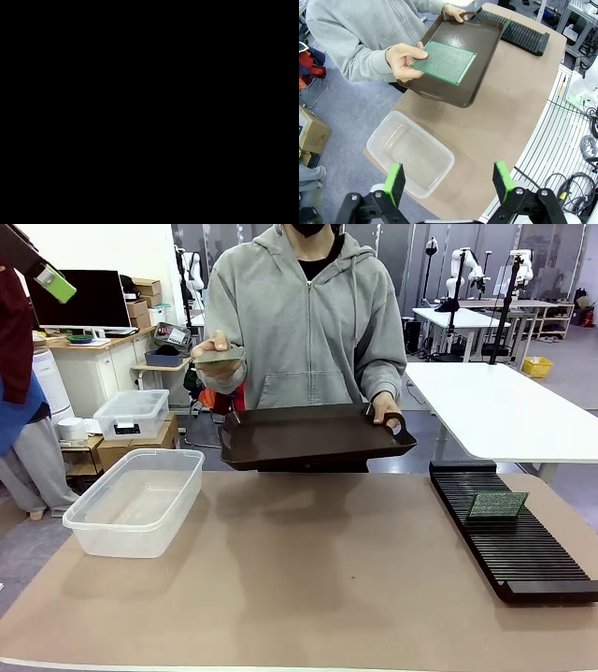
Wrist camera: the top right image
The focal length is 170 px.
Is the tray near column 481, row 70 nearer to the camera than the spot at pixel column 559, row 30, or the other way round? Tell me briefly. Looks like the tray near column 481, row 70.
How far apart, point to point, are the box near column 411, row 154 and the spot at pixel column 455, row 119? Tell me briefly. Approximately 239 mm.
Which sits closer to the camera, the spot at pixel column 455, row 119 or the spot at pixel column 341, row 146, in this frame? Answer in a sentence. The spot at pixel column 455, row 119 is closest.
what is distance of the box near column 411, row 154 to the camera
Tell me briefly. 693 mm from the camera.
